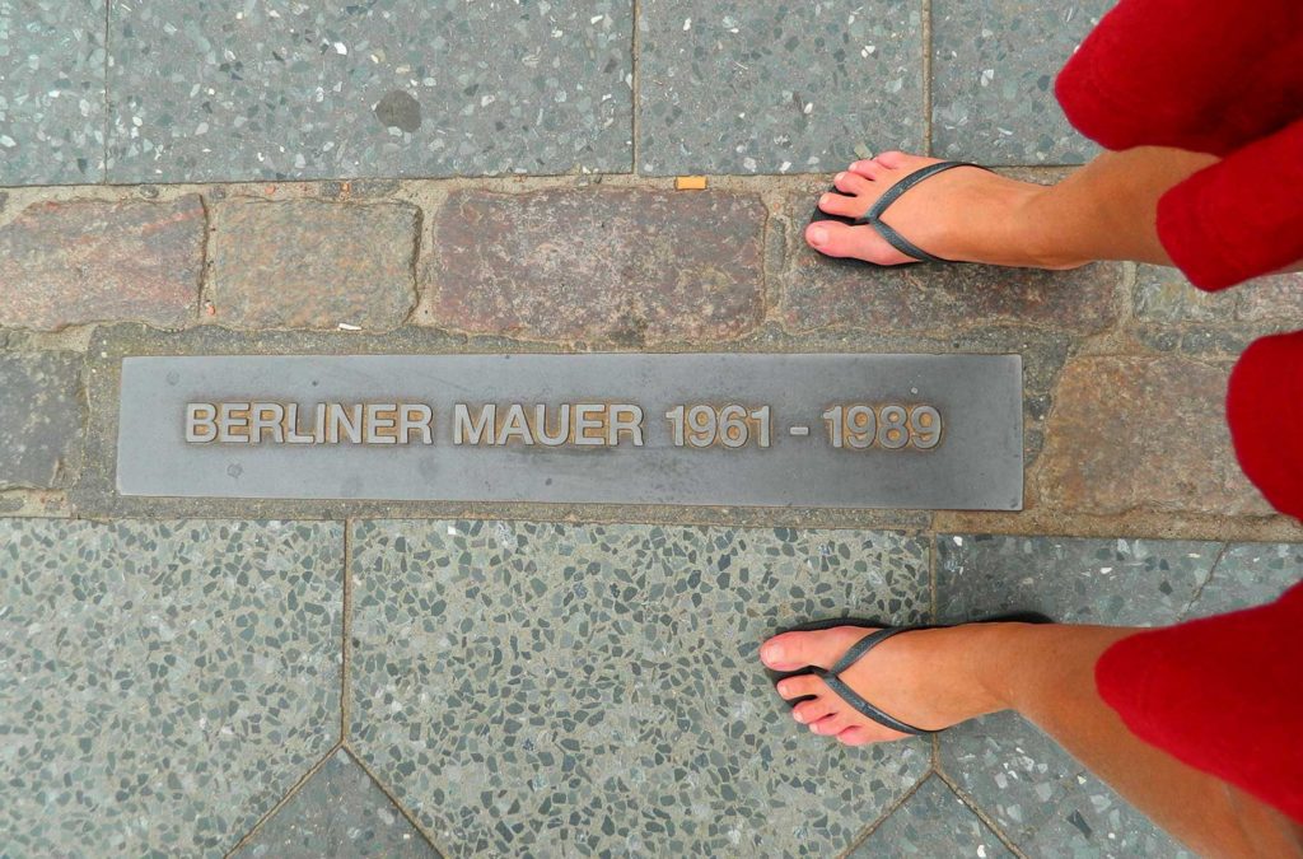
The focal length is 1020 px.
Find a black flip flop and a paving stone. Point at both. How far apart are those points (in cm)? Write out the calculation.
Black flip flop: at (865, 648), depth ≈ 87.9 cm
Paving stone: at (938, 293), depth ≈ 91.4 cm
Gap across the image ≈ 31.7 cm
Depth gap = 91.4 - 87.9 = 3.5 cm
Total distance = √(gap across the image² + depth gap²) = √(31.7² + 3.5²) = 31.9 cm
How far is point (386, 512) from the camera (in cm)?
94.6
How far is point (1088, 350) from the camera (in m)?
0.904
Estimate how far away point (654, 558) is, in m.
0.929
